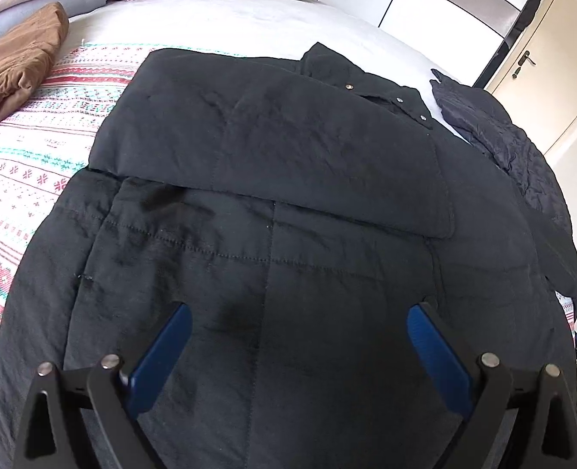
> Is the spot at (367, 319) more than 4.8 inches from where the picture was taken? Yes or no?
yes
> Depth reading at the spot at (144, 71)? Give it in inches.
8.6
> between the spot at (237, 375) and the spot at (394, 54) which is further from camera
spot at (394, 54)
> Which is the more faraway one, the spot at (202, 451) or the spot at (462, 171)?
spot at (462, 171)
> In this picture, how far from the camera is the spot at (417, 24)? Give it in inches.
55.7
